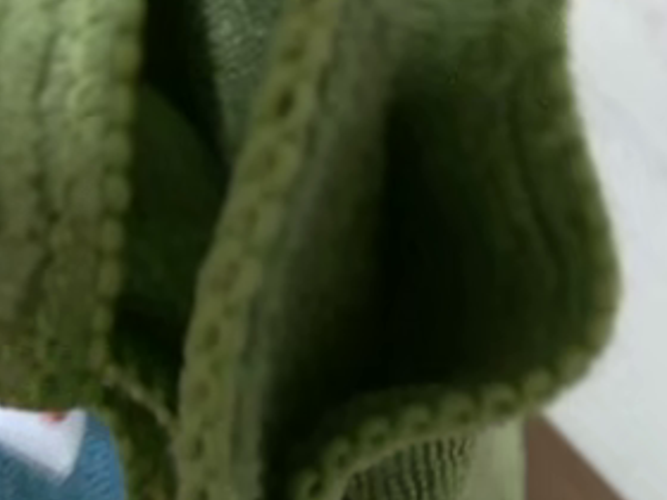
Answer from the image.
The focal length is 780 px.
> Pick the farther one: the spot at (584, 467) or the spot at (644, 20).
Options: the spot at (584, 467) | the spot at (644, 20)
the spot at (584, 467)
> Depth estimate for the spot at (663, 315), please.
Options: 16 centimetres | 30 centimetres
30 centimetres
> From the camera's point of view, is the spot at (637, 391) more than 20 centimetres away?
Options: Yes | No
Yes
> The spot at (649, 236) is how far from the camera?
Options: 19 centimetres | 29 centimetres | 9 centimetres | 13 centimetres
29 centimetres
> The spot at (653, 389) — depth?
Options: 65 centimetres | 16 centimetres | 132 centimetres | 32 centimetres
32 centimetres
